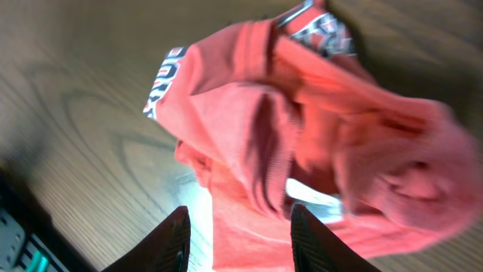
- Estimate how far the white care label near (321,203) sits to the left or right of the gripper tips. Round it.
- I'd say 2 inches to the right.
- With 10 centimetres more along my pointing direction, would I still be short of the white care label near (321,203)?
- no
